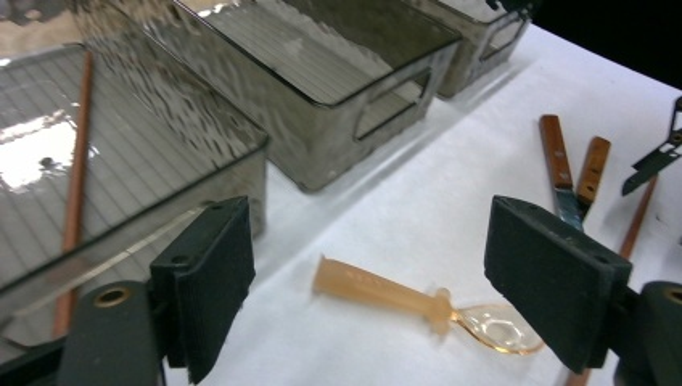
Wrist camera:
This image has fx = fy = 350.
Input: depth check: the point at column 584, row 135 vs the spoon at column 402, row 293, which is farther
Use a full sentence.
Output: In terms of distance to the camera, between the point at column 584, row 135 and the spoon at column 402, row 293 the larger belongs to the point at column 584, row 135.
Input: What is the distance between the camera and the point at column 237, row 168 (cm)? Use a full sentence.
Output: From where the picture was taken, the point at column 237, row 168 is about 15.1 cm away.
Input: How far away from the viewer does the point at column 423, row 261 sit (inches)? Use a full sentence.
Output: Along the camera's viewing axis, the point at column 423, row 261 is 8.7 in out.
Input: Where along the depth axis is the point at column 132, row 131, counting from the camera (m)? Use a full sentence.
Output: The camera is separated from the point at column 132, row 131 by 0.248 m.
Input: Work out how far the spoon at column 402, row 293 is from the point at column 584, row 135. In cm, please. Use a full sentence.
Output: Taking depth into account, the spoon at column 402, row 293 and the point at column 584, row 135 are 27.3 cm apart.
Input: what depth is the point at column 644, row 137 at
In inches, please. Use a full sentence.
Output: The point at column 644, row 137 lies at roughly 13.9 in from the camera.
